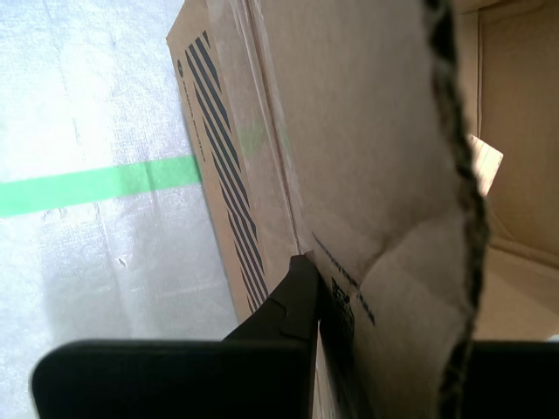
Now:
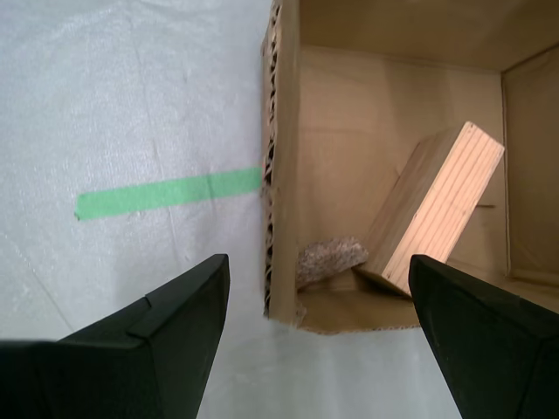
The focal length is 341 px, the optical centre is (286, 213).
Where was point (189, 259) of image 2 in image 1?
[125, 265]
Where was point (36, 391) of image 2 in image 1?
on the gripper
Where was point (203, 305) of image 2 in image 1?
on the gripper
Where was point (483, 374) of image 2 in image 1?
on the gripper
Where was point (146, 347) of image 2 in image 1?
on the gripper
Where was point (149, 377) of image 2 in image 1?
on the gripper
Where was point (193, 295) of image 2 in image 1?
on the gripper
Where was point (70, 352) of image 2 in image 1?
on the gripper
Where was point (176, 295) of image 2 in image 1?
on the gripper
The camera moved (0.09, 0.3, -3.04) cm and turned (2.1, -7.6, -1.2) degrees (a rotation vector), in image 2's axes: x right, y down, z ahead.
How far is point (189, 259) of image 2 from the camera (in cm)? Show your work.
In image 1: (125, 265)
Lens distortion: small
Without the rotation = (125, 265) rotated by (-2.1, 7.6, 1.2) degrees = (175, 272)
Parallax in x = 175 - 189 = -14 px
Pixels from centre = 175 - 286 = -111 px
Depth = (focal length * move right - pixels from centre * move ahead) / parallax = (341 * 0.09 - (-111) * (-3.04)) / (-14) = (30.69 - 337.44) / (-14) = -306.75 / (-14) = 21.9 cm
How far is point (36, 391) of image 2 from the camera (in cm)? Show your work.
In image 1: it moves with the camera, so can't triangulate
Depth ~ 3.4 cm
